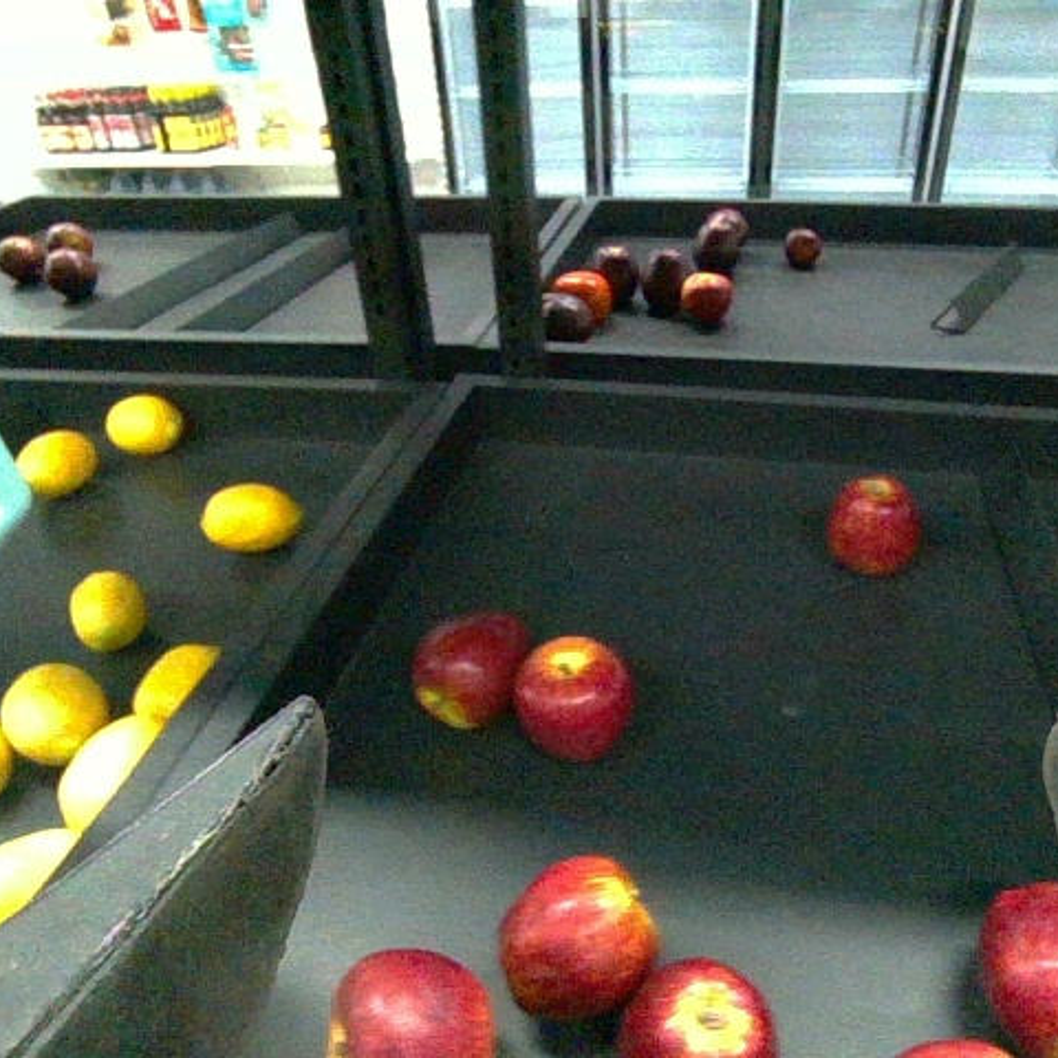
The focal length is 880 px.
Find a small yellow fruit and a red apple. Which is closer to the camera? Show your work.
Small yellow fruit: at (247, 516), depth ≈ 81.6 cm
Red apple: at (580, 942), depth ≈ 44.0 cm
Compare the depths: 44.0 < 81.6
Closer: red apple
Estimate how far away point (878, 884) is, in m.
0.533
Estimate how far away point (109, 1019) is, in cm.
6.4
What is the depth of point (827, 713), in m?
0.658
